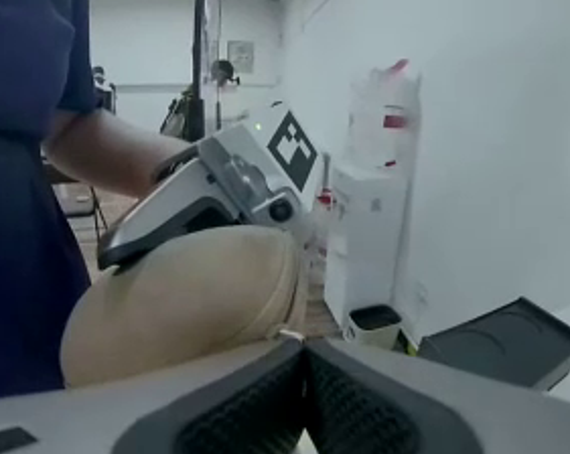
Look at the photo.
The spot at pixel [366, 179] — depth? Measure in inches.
Close to 51.5 in.

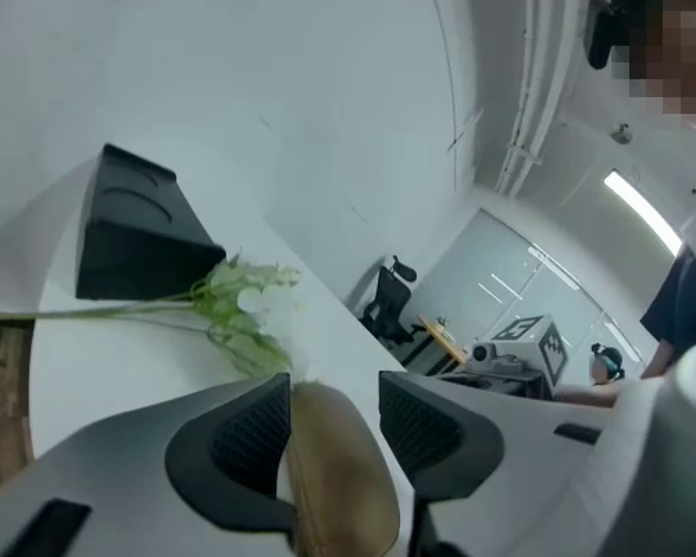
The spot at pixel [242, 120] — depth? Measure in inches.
Close to 20.2 in.

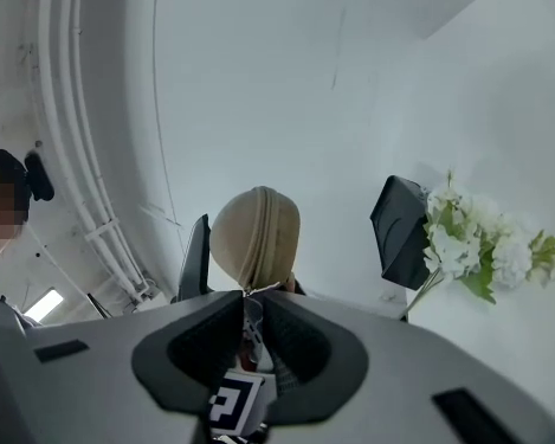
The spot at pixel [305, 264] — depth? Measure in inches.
Close to 46.7 in.

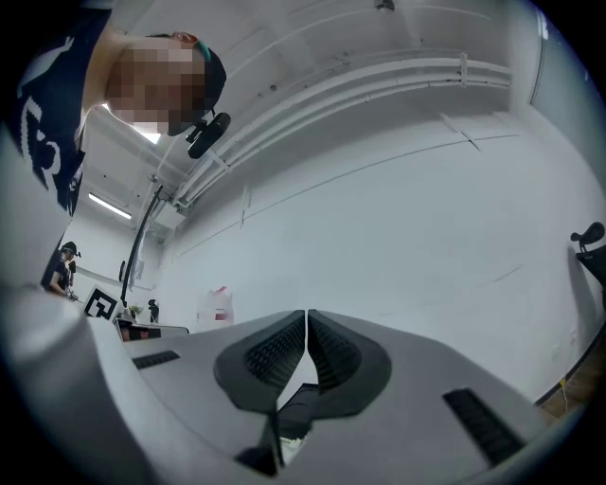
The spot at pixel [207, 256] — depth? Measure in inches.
Close to 67.2 in.

